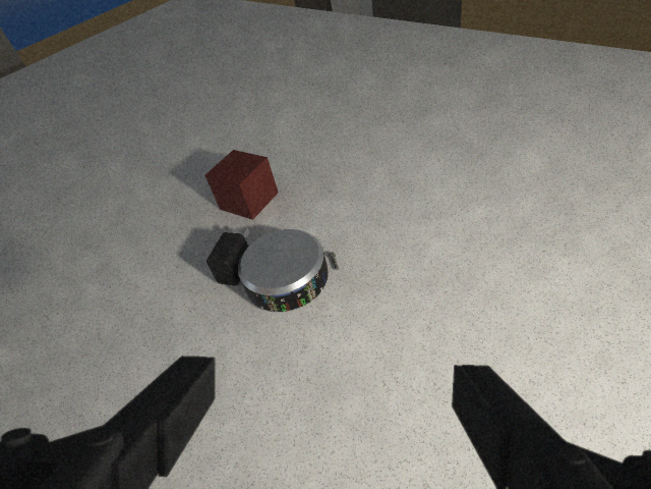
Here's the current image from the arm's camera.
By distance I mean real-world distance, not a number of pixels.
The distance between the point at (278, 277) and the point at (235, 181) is 14.5 cm.
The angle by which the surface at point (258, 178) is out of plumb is 0 deg.
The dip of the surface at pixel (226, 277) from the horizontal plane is 90 deg.
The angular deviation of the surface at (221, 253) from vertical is 89 deg.
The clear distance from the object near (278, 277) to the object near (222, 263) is 0.6 cm.
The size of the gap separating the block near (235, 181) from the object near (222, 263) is 4.1 cm.
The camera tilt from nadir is 46 deg.
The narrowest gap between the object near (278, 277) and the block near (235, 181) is 6.9 cm.
